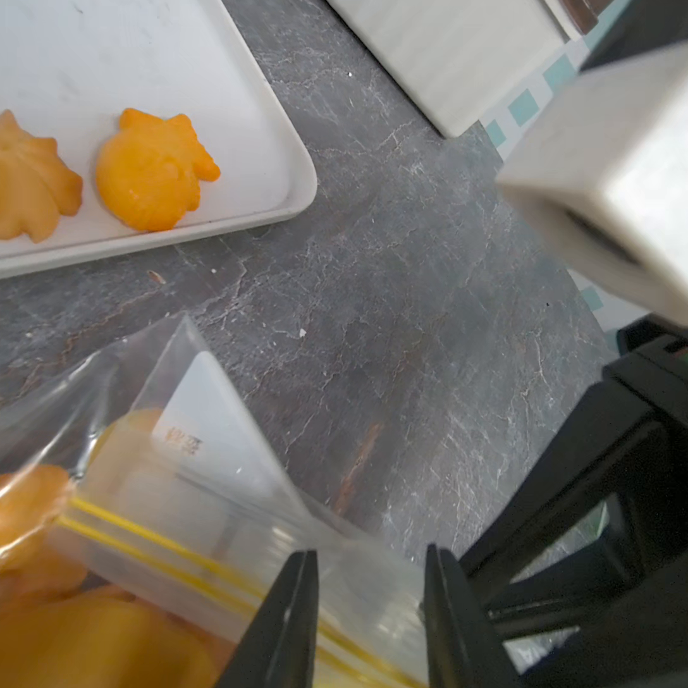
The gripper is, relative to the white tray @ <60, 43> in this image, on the right.
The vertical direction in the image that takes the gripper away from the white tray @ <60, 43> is down.
